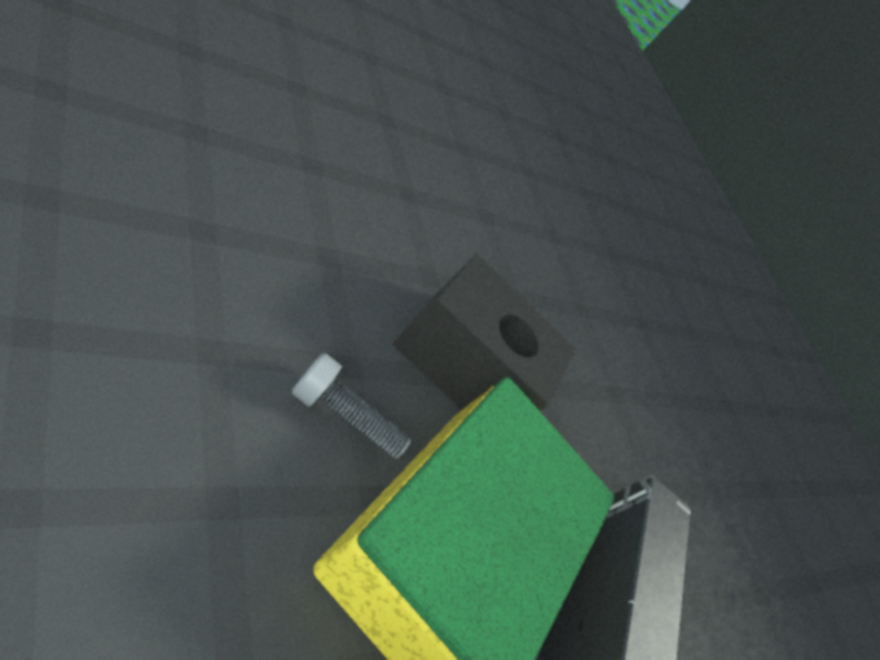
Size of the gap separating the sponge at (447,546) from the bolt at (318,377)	0.6cm
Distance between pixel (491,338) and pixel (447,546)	9.4cm
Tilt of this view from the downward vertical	50 deg
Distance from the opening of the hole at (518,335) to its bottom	1.1cm
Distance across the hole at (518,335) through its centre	2.2cm
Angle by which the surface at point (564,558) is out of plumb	90 deg
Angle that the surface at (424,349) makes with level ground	90 deg
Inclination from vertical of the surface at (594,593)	0 deg
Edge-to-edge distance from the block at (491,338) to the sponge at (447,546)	0.4cm
